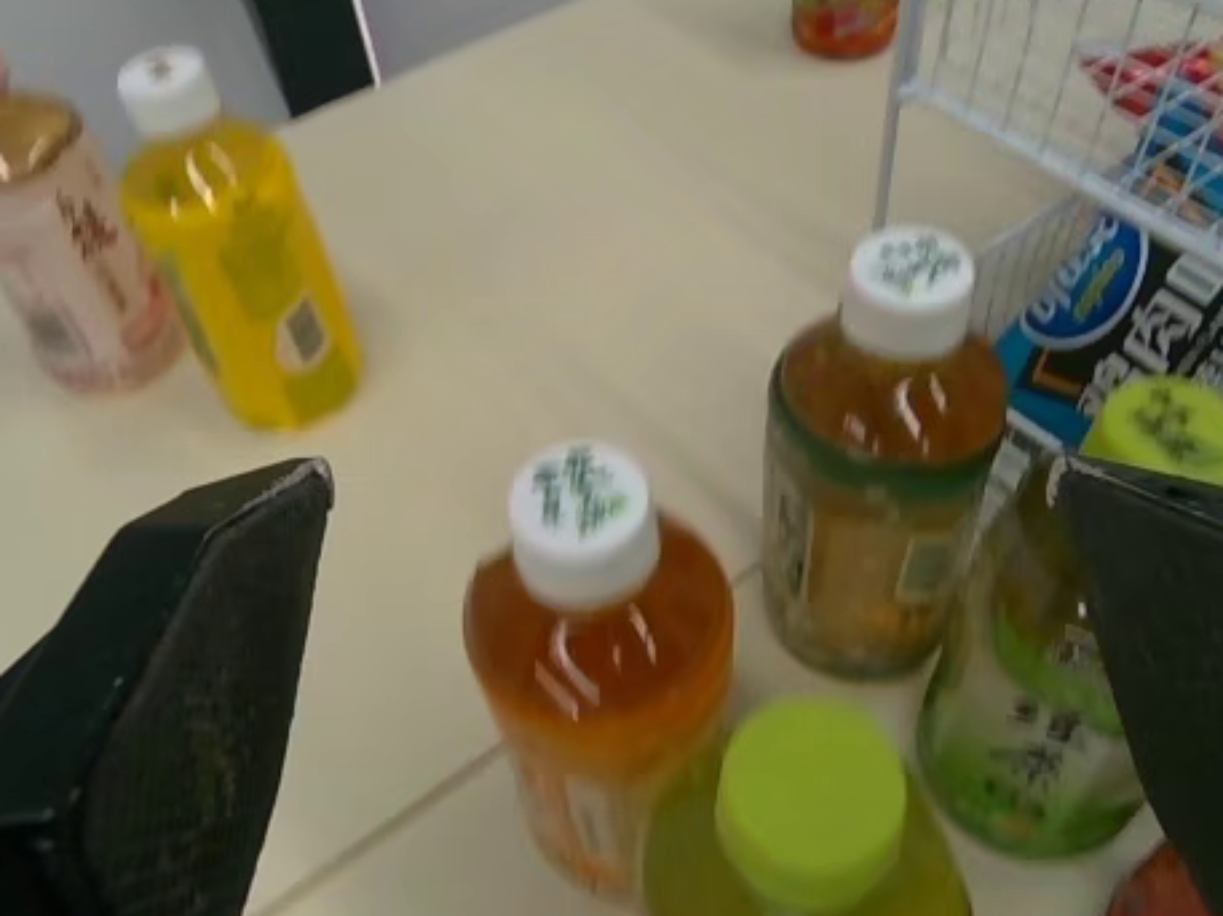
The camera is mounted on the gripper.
Input: Does the amber tea bottle at (887,400) fit in 3 cm of space side to side? True or false?
Output: false
Input: Please check if the yellow bottle at (215,207)'s width goes beyond 10 cm. True or false?
Output: false
Input: Distance of the yellow bottle at (215,207) relative to the amber tea bottle at (887,400)?
Output: It's about 23.8 cm.
Input: How far off is the amber tea bottle at (887,400) from whoever took this picture?
Output: 25.9 cm from the camera.
